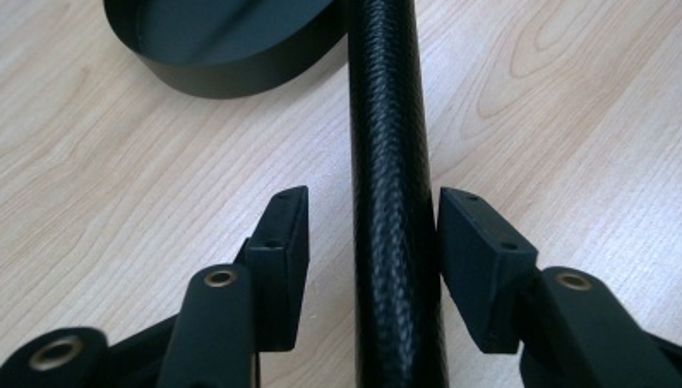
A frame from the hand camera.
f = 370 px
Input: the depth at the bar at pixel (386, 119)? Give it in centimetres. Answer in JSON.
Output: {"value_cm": 11.3}
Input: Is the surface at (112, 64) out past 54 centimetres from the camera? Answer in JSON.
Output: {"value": false}
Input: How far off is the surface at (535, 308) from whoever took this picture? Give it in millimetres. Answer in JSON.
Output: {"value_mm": 69}
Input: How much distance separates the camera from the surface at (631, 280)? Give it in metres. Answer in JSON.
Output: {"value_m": 0.158}
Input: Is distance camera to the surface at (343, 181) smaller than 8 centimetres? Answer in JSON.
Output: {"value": false}
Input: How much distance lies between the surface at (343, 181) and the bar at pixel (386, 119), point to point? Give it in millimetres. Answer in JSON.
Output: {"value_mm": 82}
